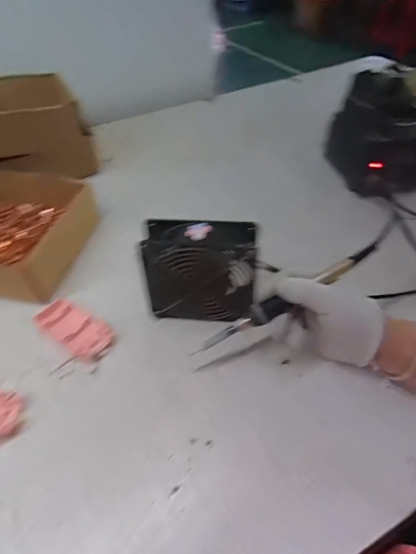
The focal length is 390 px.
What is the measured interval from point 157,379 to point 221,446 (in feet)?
0.310

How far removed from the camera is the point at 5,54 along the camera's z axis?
3.561ft

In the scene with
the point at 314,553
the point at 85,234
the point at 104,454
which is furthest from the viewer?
the point at 85,234

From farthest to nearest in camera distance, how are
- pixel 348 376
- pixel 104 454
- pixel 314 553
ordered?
pixel 348 376 → pixel 104 454 → pixel 314 553

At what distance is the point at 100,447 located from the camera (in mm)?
366

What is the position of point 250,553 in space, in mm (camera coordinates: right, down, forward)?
(33, 218, 317)

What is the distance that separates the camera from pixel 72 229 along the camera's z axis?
529 mm

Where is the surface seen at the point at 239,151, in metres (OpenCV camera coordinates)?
(0.062, -0.248, 0.772)

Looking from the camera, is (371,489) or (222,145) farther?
(222,145)

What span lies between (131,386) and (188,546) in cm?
15.1

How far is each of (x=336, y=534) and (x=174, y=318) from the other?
257 millimetres

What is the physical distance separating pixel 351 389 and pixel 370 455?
0.063m

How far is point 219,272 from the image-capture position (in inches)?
16.47

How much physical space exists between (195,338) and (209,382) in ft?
0.184

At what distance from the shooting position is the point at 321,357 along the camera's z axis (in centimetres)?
41.9

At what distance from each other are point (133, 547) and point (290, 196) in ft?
1.936

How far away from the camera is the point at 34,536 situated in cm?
31.9

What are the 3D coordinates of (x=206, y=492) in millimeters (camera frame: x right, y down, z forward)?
(-2, 185, 344)

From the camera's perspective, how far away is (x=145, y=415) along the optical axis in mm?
388

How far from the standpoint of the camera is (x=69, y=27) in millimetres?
1029

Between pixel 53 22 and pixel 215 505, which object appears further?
pixel 53 22

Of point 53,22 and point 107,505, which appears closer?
point 107,505

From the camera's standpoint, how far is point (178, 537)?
12.65 inches
